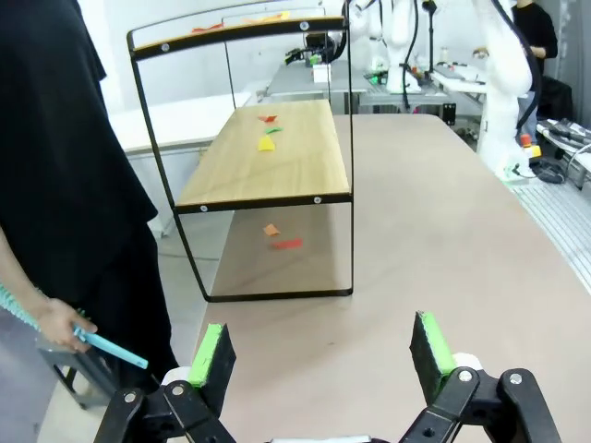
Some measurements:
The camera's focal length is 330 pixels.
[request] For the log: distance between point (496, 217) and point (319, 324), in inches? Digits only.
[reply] 16.1
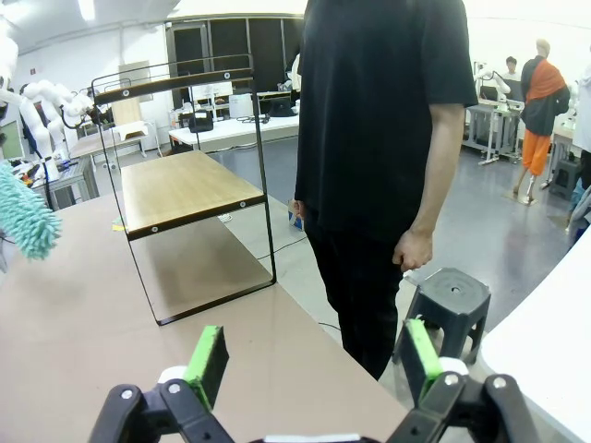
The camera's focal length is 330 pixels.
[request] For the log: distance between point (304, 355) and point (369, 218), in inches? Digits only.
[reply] 14.1
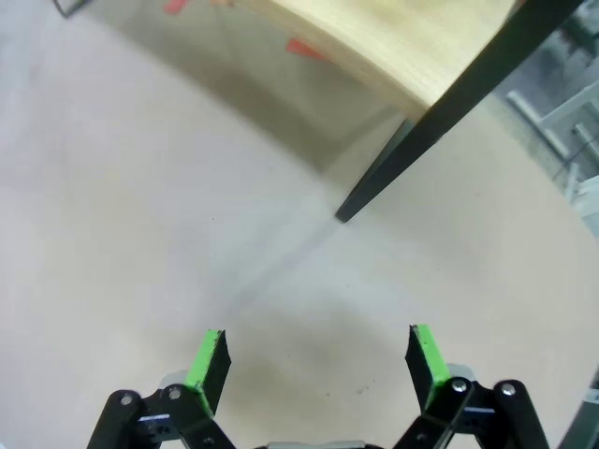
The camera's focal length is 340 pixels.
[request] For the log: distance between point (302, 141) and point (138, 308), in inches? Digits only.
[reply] 7.7
